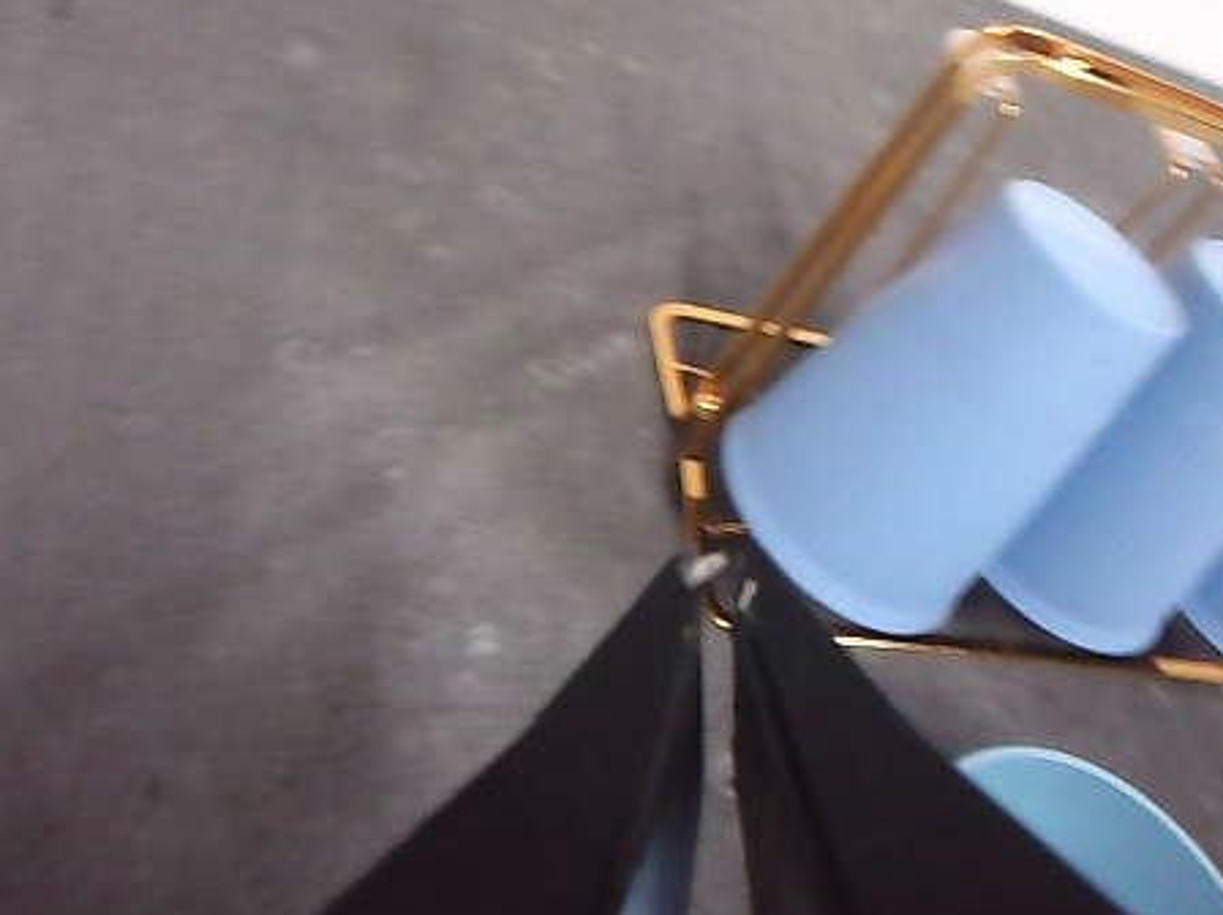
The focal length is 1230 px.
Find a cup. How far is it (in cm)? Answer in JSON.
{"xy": [949, 412], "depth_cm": 30.8}
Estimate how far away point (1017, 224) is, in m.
0.302
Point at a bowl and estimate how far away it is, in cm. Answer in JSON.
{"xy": [1107, 851], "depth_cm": 32.6}
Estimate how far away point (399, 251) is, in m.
0.408
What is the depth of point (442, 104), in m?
0.470
